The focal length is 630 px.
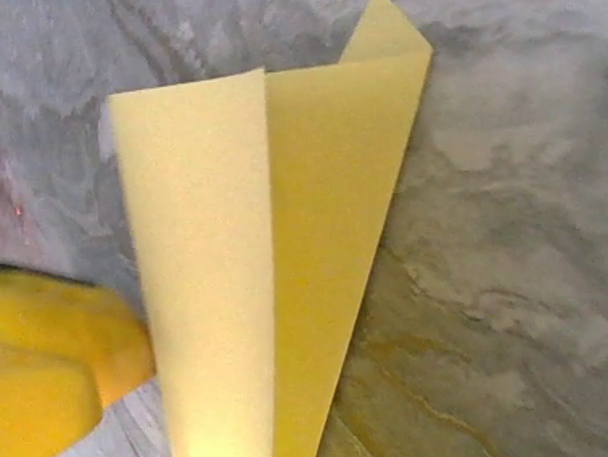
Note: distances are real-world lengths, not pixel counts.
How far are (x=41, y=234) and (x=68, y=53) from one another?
0.096m

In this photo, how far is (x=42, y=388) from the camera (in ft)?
0.409

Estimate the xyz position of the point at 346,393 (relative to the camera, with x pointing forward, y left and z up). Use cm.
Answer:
(11.8, -0.8, -3.1)

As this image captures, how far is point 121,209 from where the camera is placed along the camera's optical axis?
19.0cm

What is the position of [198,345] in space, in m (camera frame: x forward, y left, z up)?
(0.142, 0.024, -0.027)

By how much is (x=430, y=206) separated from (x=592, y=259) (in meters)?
0.025

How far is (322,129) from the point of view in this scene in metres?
0.101

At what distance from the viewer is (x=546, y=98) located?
7.8 cm

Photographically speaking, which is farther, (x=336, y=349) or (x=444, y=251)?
(x=336, y=349)

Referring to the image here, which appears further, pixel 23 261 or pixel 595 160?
pixel 23 261

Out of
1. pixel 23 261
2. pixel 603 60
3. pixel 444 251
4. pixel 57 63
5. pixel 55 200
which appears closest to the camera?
pixel 603 60

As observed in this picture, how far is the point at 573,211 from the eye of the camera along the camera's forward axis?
7.7cm

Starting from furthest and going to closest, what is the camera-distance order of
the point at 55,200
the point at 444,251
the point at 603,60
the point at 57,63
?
the point at 55,200 > the point at 57,63 > the point at 444,251 > the point at 603,60

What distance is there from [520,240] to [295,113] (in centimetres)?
4.1

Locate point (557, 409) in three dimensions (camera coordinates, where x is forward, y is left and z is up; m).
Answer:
(0.083, -0.033, -0.024)

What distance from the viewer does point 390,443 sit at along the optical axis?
11.0 centimetres

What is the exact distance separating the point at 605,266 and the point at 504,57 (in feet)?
0.094

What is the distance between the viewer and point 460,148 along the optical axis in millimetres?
89

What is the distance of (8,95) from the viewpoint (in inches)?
10.60

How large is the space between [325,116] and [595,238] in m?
0.044

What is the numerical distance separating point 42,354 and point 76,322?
0.109 feet

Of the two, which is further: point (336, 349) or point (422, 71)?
point (336, 349)

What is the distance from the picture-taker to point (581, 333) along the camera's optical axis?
7.9cm
